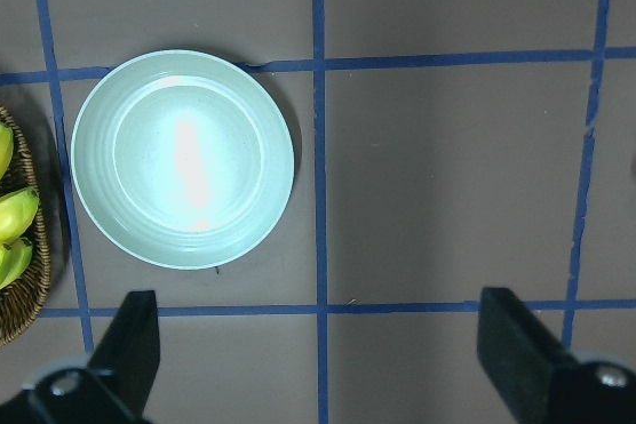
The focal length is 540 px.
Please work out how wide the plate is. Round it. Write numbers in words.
Nineteen centimetres.

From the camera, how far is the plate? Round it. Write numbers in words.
Forty-nine centimetres.

